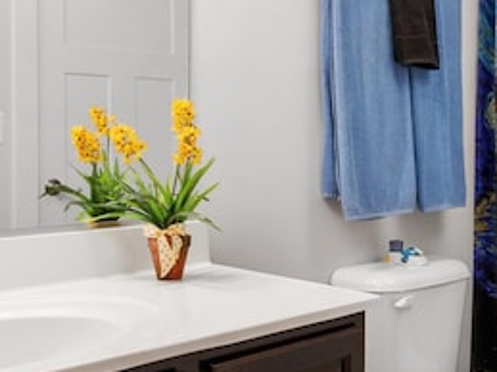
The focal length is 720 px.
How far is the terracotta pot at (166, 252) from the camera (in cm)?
150.3
